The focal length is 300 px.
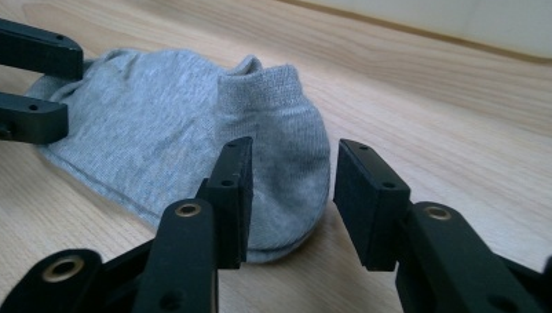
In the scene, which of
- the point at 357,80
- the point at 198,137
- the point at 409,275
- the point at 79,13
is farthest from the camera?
the point at 79,13

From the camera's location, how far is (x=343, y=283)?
10.3cm

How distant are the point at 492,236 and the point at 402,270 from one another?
5.9 cm

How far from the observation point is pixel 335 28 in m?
0.170

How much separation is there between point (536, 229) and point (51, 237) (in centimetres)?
18.8

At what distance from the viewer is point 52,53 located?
159 mm

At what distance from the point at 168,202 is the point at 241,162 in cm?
4.9

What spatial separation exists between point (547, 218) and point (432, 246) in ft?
0.265

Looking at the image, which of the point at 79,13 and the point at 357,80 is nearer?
the point at 357,80

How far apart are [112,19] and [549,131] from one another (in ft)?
0.842

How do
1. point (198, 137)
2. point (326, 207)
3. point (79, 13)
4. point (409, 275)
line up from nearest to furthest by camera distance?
point (409, 275) < point (326, 207) < point (198, 137) < point (79, 13)

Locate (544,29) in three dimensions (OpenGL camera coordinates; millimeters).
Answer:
(111, 52, -124)

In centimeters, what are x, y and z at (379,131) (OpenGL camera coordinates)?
(4.5, 1.1, -13.2)

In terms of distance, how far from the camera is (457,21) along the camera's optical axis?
0.139 metres

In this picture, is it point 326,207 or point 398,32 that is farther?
point 398,32

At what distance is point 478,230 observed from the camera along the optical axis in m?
0.106

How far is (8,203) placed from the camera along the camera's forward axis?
5.49 inches

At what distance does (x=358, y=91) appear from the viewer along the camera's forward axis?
0.144 meters

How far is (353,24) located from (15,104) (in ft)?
0.564

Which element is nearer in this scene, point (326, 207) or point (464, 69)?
point (326, 207)

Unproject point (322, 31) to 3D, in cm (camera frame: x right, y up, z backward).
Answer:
(2.7, 7.2, -17.0)

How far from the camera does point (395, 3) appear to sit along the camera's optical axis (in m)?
0.148

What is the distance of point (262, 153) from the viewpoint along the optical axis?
0.348 feet
